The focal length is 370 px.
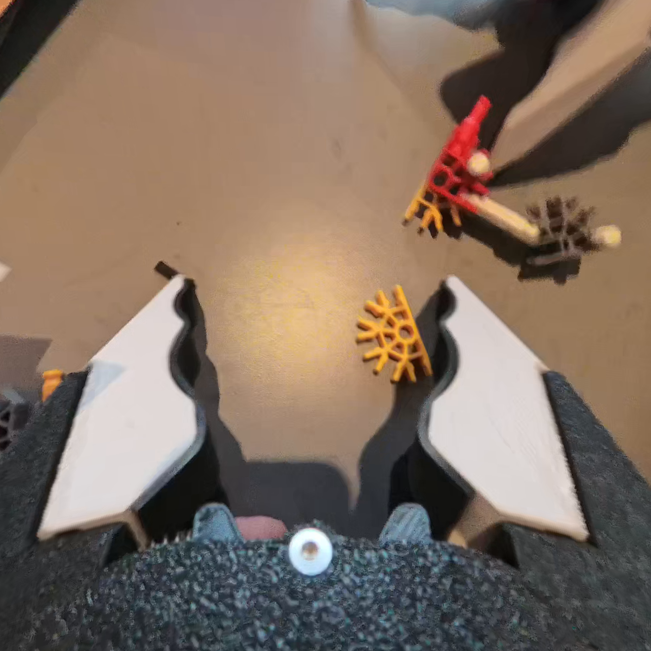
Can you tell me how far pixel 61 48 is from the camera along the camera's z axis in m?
0.165

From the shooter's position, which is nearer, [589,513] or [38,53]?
[589,513]

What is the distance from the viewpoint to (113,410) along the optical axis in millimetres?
77

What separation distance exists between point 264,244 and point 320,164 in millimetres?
46

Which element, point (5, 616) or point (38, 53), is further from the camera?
point (38, 53)

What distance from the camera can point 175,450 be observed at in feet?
0.227

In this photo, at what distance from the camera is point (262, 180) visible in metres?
0.161

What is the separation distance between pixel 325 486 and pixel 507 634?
0.101m

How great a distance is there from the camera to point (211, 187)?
0.159 m

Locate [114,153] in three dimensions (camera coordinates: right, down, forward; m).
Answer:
(-0.093, -0.075, 0.158)

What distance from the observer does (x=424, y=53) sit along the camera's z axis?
0.593 feet

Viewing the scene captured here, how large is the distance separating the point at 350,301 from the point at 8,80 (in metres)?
0.182

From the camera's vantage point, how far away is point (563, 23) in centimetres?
19.0

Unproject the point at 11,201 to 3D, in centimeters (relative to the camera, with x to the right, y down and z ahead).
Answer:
(-13.1, -5.2, 15.0)

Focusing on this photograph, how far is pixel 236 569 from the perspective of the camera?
50mm

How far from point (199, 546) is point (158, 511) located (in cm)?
1.6

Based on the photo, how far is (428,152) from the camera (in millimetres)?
171

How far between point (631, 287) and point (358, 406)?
0.132m

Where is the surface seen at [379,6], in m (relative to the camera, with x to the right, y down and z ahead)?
(0.027, -0.161, 0.184)

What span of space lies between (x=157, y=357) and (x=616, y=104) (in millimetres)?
238
